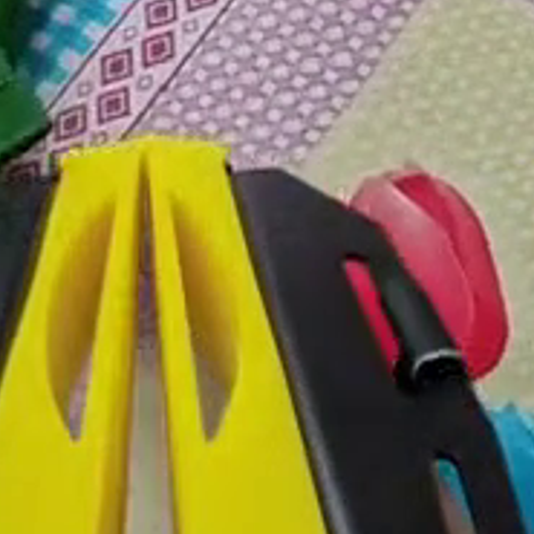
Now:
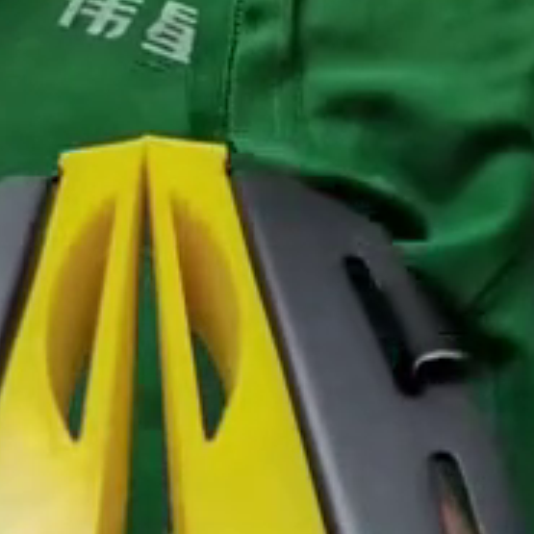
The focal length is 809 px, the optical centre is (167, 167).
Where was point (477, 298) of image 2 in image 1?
out of view
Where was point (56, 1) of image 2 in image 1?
out of view
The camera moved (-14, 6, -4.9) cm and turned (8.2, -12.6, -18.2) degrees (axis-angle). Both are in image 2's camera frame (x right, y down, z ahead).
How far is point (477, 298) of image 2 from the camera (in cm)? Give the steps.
Match in image 1: out of view, so can't triangulate
Estimated depth: about 19.5 cm
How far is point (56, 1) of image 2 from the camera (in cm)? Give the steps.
Match in image 1: out of view, so can't triangulate
Estimated depth: about 28.6 cm
